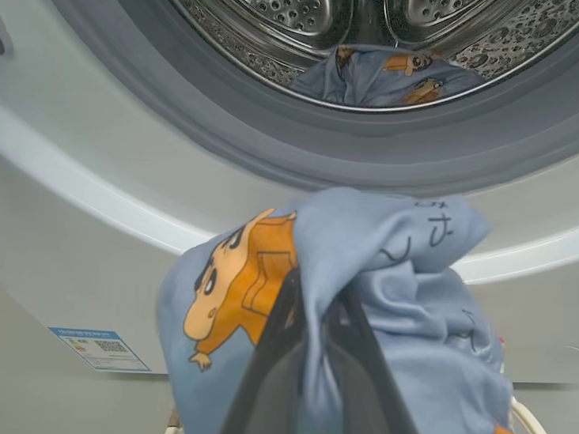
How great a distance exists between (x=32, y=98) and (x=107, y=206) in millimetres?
67

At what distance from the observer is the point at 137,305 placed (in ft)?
0.97

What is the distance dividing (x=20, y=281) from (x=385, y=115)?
0.28 m

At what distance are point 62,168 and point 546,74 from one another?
295 mm

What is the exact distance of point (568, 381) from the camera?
16.68 inches

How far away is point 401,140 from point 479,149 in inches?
1.76

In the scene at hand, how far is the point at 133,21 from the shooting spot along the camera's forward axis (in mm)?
178

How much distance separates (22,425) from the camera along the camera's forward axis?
390mm

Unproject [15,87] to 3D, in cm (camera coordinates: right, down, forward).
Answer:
(-13.8, -6.5, 20.0)

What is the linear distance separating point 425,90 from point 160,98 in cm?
22.1

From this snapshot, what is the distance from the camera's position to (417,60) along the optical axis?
33.8 cm

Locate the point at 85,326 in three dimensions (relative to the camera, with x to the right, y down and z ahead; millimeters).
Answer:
(-169, 91, 325)

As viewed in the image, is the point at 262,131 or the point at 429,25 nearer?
the point at 262,131

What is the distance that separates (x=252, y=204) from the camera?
0.801 feet

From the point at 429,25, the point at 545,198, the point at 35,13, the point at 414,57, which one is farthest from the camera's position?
the point at 429,25

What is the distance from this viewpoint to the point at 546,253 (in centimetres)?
25.3

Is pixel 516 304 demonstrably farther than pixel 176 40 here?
Yes

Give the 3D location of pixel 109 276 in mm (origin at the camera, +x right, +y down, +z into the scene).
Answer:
(-123, 41, 269)

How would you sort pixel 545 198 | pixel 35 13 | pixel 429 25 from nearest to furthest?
pixel 35 13
pixel 545 198
pixel 429 25

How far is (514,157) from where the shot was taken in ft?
0.70

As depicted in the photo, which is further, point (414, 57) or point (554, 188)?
point (414, 57)

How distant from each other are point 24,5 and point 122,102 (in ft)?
0.18

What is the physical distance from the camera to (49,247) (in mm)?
250
